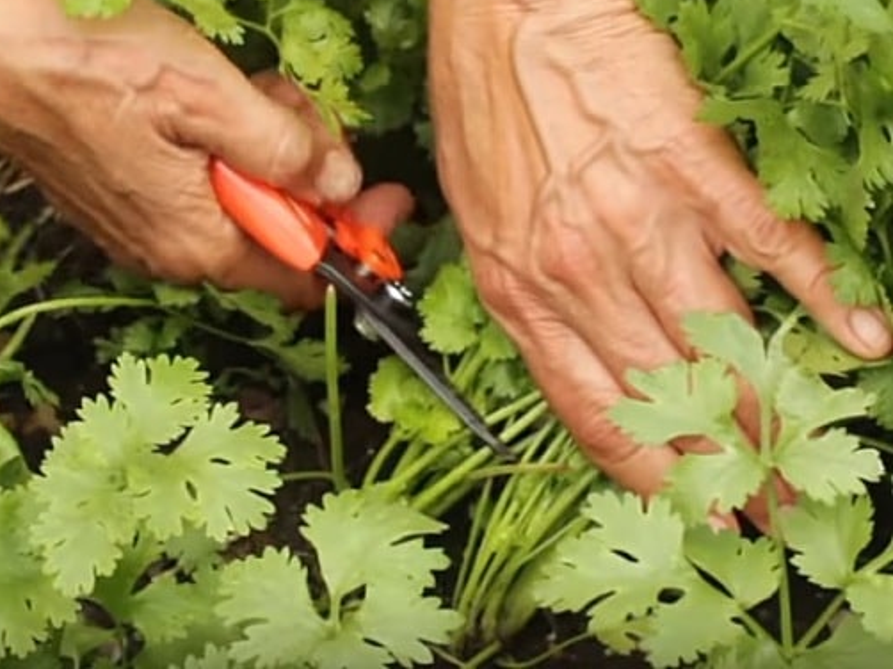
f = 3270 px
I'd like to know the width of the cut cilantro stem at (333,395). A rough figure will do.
4mm
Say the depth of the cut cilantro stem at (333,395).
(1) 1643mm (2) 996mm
2
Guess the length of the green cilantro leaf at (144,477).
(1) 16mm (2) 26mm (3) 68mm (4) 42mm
3
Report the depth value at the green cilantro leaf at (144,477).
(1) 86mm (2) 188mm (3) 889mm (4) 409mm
3
